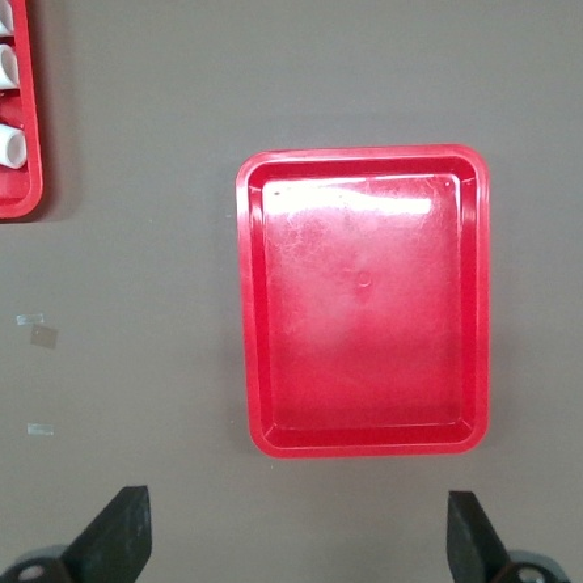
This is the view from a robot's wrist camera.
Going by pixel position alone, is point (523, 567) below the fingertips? Yes.
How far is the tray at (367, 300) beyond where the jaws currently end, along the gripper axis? Approx. 40.9 centimetres.
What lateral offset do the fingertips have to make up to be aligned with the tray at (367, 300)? 4.8 centimetres right.
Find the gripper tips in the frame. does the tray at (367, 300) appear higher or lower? Higher.
